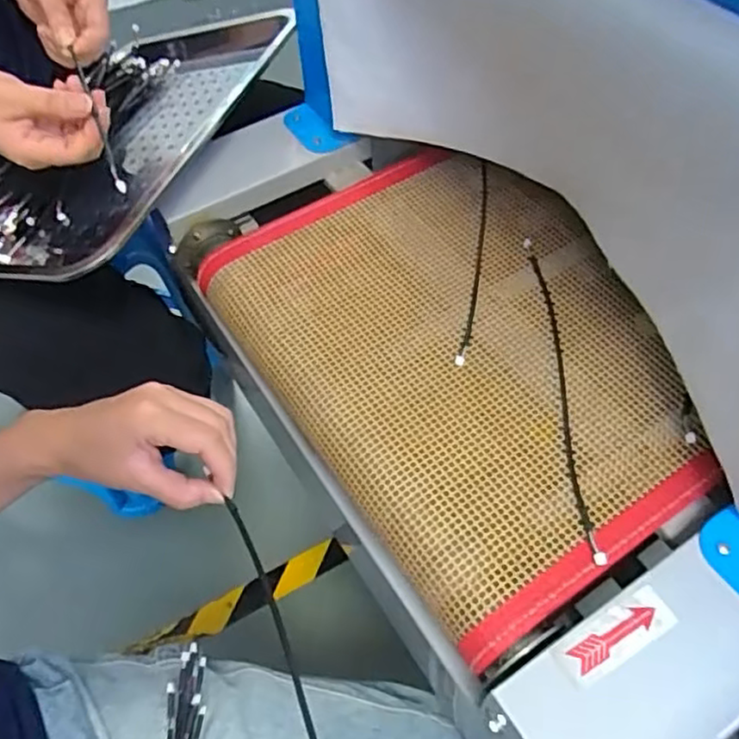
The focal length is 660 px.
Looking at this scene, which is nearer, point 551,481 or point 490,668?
point 490,668

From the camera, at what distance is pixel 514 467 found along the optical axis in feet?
1.495

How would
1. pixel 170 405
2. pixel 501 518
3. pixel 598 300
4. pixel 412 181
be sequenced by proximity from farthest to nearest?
pixel 412 181
pixel 598 300
pixel 501 518
pixel 170 405

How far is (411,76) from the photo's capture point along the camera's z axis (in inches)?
21.36

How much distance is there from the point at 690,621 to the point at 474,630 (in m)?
0.123

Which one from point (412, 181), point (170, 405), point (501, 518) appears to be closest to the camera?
point (170, 405)

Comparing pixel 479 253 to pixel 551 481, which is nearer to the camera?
pixel 551 481

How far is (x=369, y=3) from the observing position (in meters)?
0.529

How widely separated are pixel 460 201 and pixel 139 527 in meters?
0.769

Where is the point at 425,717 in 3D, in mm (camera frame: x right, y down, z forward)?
(45, 274, 524)

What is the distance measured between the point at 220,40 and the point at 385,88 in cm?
29.8

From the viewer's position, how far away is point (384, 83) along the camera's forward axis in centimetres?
57.2

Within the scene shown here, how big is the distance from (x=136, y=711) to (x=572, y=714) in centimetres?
28.3

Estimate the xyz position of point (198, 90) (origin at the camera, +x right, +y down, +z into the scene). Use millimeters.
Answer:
(-186, -303, 723)

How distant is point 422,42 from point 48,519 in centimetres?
94.1

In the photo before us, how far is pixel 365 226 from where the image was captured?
590 mm

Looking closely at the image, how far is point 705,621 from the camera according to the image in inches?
14.95

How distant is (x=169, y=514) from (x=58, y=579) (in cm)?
18.7

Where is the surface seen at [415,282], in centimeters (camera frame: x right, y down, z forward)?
(3.9, -7.3, 55.8)

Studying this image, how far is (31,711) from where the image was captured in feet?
1.376

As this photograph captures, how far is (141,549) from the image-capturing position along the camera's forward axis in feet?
3.449

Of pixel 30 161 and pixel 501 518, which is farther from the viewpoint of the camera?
pixel 30 161

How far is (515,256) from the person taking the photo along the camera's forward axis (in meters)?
0.566
